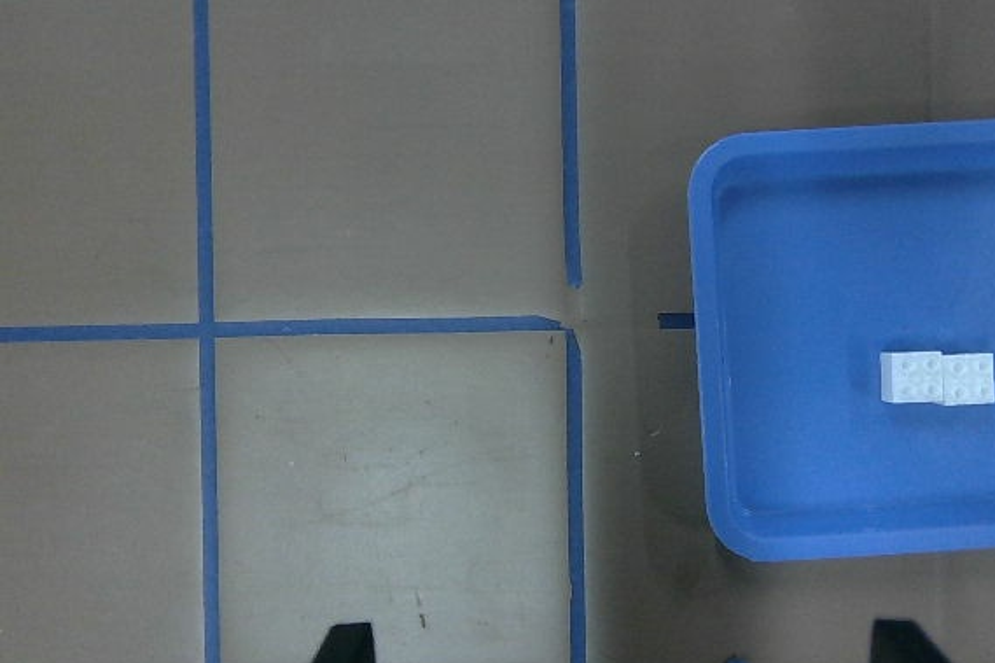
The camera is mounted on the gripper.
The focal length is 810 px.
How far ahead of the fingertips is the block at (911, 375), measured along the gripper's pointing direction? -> 35.7 cm.
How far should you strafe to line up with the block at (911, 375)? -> Right: 20.5 cm.
